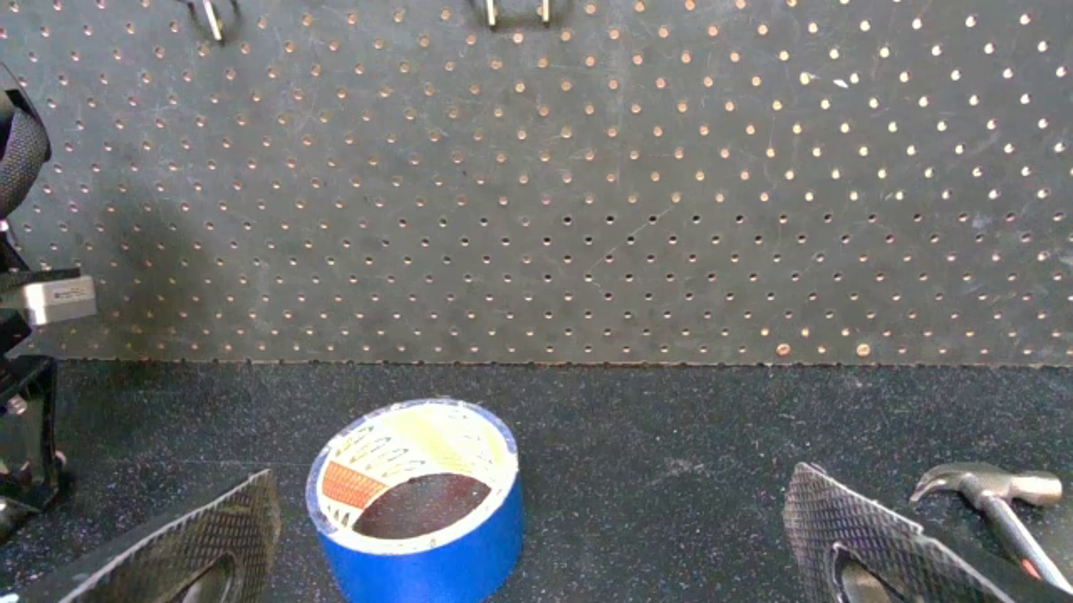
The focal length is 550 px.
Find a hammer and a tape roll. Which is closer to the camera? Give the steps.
Hammer: pixel (990, 486), depth ≈ 25.9 cm
Tape roll: pixel (414, 479), depth ≈ 29.7 cm
Comparison: 25.9 < 29.7
Closer to the camera: hammer
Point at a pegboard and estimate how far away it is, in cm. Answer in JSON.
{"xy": [668, 181], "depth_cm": 31.6}
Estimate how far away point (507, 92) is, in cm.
30.3
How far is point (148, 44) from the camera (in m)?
0.309
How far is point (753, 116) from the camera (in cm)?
29.6
